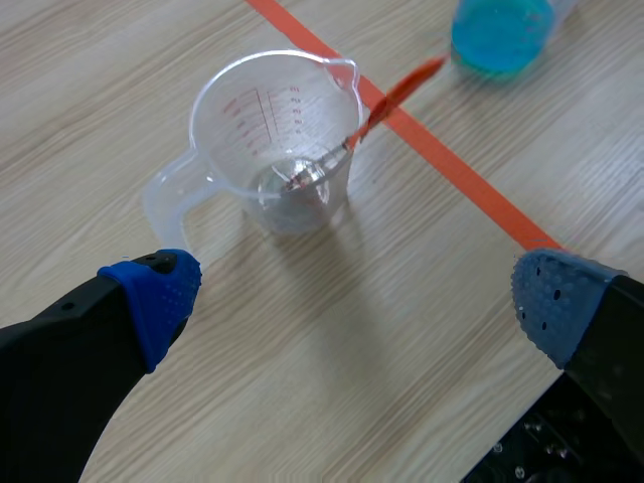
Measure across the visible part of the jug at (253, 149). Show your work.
Actual span ≈ 11.0 cm
Opposite edges: (190, 113), (343, 201)
Span in the image = √((343 − 190)² + (201 − 113)²) = 177 px
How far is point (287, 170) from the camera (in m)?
0.295
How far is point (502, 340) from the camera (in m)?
0.247
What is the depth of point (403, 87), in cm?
31.7
